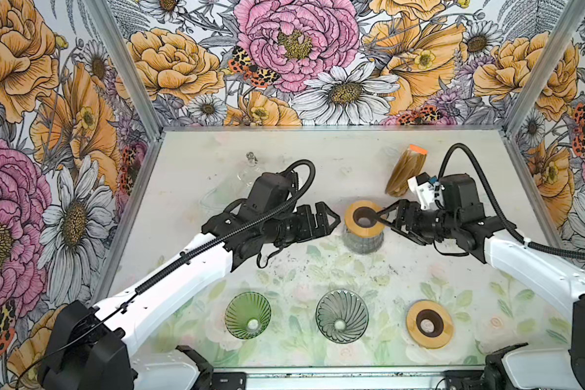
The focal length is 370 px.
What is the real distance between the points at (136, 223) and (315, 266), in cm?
50.3
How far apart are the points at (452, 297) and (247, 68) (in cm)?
83.3
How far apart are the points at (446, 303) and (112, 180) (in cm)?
92.7
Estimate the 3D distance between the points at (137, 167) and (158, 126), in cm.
15.6
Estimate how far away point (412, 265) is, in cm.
94.1
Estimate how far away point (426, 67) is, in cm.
111.3
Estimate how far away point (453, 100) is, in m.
1.220
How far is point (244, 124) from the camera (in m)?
1.285
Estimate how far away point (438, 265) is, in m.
0.932
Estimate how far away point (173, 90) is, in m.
1.182
